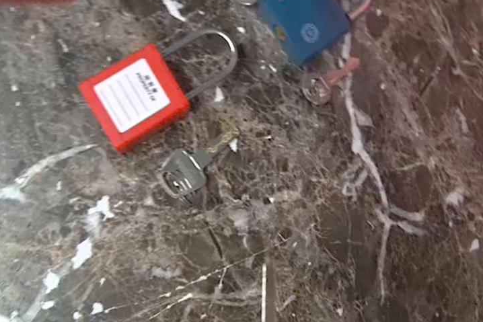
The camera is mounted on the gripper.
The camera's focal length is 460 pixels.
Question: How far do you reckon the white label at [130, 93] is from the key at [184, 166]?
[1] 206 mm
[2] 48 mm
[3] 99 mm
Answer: [2]

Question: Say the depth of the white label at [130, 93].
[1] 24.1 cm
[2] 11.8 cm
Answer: [1]

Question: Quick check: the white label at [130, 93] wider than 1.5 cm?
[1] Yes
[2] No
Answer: [1]

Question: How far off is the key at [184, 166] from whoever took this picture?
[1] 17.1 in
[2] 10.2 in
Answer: [2]

